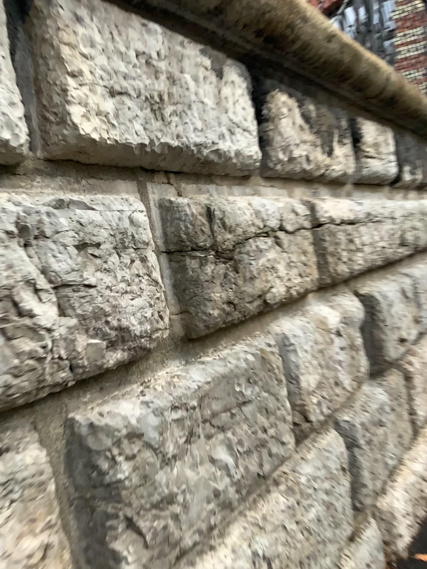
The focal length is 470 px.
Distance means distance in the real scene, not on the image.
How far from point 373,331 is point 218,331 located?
1.18 meters

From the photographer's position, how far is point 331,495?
1.59 metres

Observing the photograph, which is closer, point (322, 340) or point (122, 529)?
point (122, 529)

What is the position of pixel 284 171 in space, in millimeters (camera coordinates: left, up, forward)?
(-254, 377, 1672)

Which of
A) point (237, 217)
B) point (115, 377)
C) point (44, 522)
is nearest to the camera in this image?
point (44, 522)

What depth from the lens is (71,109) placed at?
3.02 feet

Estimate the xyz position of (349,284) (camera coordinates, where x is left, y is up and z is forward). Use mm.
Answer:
(-628, -29, 2184)

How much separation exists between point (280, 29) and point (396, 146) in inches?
63.0

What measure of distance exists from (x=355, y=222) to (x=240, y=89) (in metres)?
0.92

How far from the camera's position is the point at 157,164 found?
1171mm

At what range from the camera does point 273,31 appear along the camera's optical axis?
1.53 m

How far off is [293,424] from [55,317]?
1005 millimetres

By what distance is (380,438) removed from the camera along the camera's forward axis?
2.06 meters

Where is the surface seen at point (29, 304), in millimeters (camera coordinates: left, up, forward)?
(296, -42, 766)

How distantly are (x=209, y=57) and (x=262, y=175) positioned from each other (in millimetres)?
449

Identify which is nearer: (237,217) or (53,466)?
(53,466)

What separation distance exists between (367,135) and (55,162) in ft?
5.92

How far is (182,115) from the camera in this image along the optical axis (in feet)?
3.87

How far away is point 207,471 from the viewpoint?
3.62 ft

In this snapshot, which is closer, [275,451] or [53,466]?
[53,466]

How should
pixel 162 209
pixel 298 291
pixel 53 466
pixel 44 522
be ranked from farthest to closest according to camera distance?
1. pixel 298 291
2. pixel 162 209
3. pixel 53 466
4. pixel 44 522

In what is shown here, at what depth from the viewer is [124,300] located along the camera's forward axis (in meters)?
0.94

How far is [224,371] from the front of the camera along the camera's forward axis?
118cm
